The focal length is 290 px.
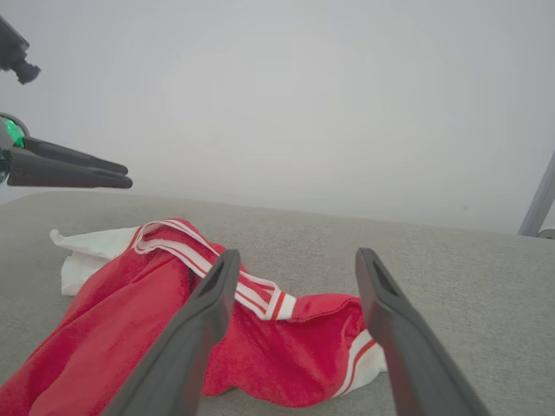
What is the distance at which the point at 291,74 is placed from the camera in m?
0.486

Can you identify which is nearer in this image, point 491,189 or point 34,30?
point 491,189

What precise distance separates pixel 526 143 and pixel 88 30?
791mm

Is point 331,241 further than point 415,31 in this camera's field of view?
No

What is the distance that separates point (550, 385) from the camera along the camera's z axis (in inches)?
7.64

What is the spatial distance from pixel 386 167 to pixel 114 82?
55.1 cm

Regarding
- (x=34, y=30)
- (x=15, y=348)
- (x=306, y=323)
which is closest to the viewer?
(x=306, y=323)

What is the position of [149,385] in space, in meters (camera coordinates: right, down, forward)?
(-0.027, 0.038, 0.062)

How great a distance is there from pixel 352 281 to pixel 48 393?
0.247 metres

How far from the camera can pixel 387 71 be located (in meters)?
0.447

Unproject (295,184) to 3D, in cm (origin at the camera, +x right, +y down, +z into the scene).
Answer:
(3.6, -4.7, 58.5)

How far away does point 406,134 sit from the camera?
48.4 centimetres

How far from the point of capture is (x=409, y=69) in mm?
438

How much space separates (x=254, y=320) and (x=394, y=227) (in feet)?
0.857

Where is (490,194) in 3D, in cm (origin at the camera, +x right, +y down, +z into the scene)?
(37.8, -2.4, 49.1)

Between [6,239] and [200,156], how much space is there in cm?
33.6

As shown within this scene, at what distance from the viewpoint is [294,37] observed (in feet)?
1.506

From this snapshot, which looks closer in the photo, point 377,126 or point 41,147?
point 41,147

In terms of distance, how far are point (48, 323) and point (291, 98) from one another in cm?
44.9

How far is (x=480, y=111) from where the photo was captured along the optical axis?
1.440 feet

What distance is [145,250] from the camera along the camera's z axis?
272 mm

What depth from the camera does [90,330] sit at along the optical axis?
0.209 m

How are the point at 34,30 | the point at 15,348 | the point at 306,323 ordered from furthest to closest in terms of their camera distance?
the point at 34,30, the point at 15,348, the point at 306,323
